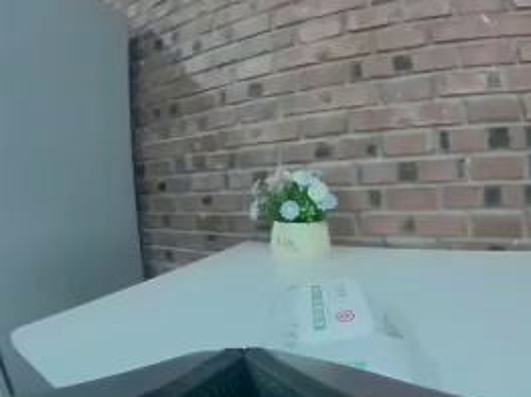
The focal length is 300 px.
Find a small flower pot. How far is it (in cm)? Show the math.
Location: (290, 240)
Edges: (270, 240), (329, 240)
Size in the image = 329 − 270 = 59 px
Physical size ≈ 11.9 cm
Depth = focal length × physical size / size in the image = 300 × 11.9 / 59 = 60.5 cm
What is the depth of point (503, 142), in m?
0.51
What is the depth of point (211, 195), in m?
0.86
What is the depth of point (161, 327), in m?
0.36
